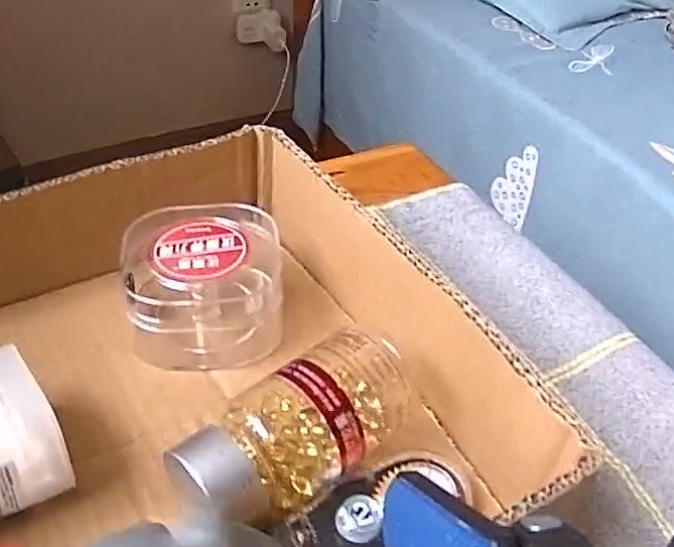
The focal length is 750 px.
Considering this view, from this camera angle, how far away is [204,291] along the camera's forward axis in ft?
1.055

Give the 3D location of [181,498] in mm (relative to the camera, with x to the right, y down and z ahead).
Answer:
(-52, 78, 249)

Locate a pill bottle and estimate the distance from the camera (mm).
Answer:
[306, 421], 258 mm

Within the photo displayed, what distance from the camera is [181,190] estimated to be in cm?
38.1

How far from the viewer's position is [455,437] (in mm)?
308

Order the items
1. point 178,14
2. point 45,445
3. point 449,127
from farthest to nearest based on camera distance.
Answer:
point 178,14 → point 449,127 → point 45,445

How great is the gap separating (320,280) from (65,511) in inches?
6.87

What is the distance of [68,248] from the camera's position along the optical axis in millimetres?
360

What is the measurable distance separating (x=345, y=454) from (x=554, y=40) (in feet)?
3.027

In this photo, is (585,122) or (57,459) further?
(585,122)

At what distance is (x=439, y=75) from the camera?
101.9 centimetres

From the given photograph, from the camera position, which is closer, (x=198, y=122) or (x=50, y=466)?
(x=50, y=466)

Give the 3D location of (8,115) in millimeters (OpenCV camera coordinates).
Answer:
(-595, -300, 1273)

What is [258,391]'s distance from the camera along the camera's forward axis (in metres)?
0.267

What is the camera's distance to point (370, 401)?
26.9 centimetres

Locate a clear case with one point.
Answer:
(200, 280)

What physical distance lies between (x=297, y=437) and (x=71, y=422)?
0.364 feet

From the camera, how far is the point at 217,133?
1525mm

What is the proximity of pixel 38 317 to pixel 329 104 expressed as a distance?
40.09 inches
